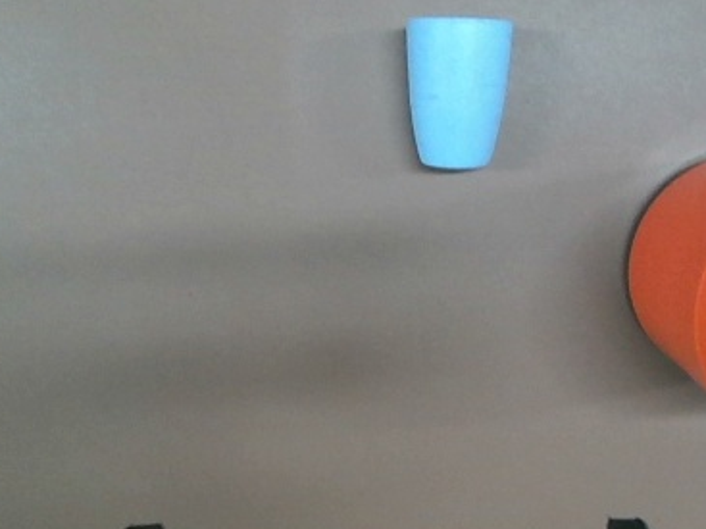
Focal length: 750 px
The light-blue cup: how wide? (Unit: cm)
6.8 centimeters

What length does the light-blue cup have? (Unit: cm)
10.7 centimeters

